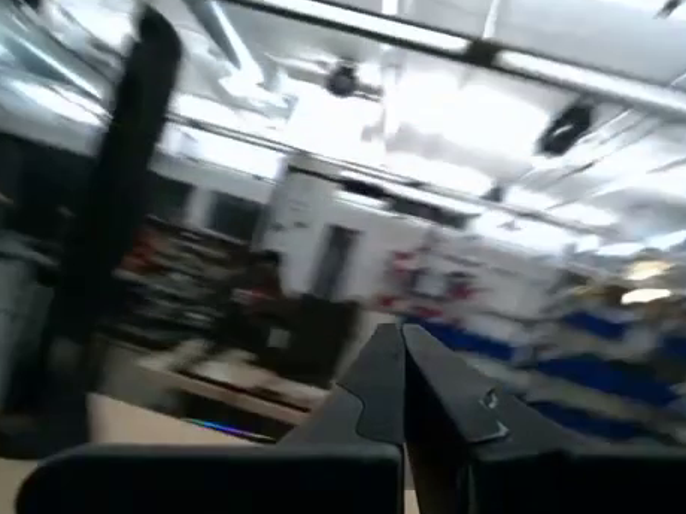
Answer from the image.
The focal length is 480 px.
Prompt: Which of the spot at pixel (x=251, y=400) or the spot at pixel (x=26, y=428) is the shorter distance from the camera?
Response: The spot at pixel (x=26, y=428).

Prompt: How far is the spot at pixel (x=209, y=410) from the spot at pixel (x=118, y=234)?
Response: 1.06 m.

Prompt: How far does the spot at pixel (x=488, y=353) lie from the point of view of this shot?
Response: 5.06 m.

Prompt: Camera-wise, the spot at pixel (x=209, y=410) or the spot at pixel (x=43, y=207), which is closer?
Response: The spot at pixel (x=209, y=410).

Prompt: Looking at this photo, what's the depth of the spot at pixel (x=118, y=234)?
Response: 1.13 m.

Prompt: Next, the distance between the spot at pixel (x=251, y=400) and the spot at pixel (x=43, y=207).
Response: 1.44 m.

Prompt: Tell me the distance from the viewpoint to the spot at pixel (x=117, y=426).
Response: 1.28 m.

